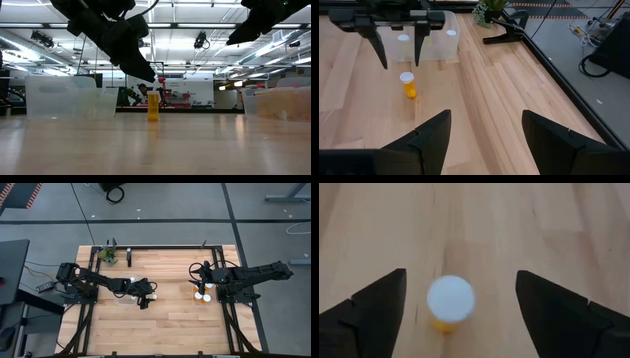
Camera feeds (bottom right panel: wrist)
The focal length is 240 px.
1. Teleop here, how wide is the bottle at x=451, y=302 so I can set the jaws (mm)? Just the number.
26
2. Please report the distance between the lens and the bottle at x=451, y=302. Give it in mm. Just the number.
130
